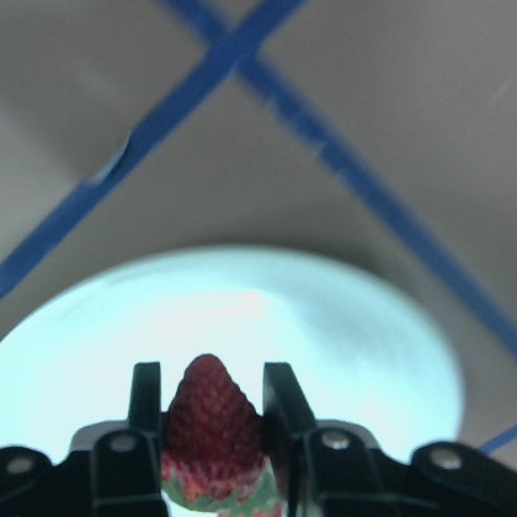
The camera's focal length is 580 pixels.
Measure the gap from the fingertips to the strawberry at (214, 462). 0.9 in
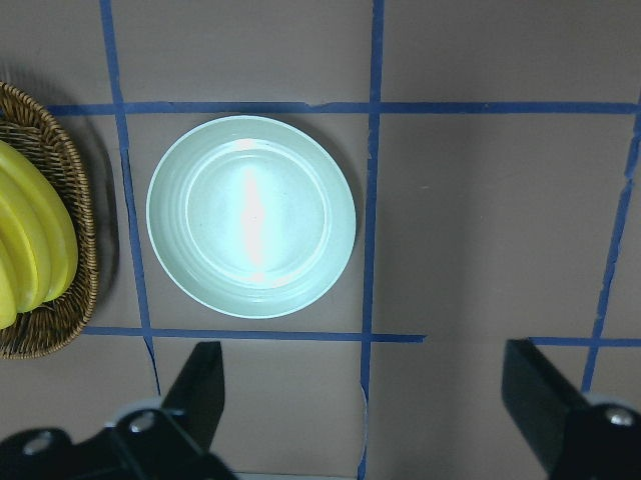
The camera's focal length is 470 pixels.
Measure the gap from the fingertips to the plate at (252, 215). 12.3 in
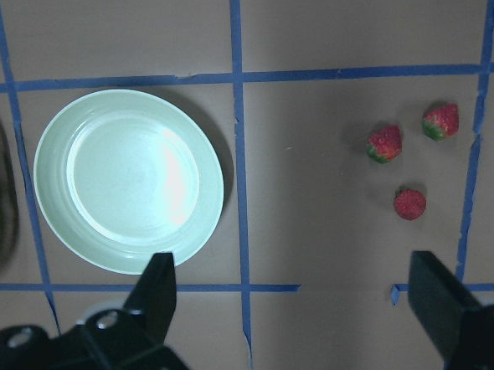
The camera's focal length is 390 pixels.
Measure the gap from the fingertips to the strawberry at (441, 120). 10.6 in
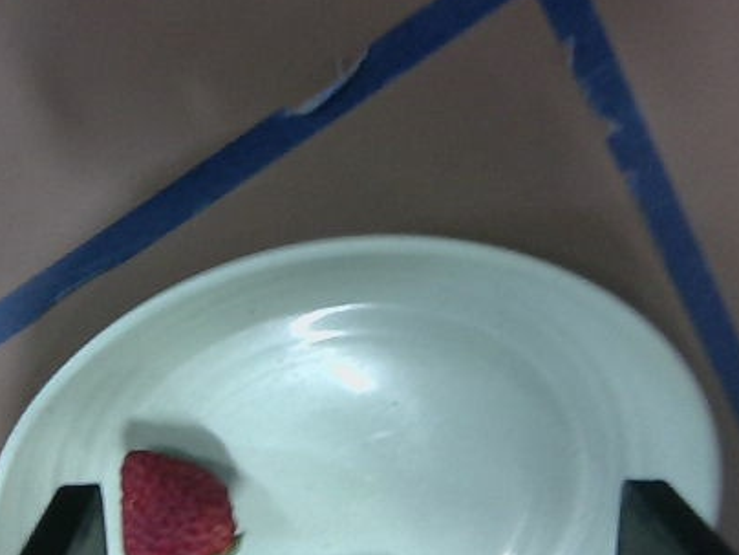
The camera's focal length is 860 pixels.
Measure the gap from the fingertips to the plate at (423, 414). 3.1 in
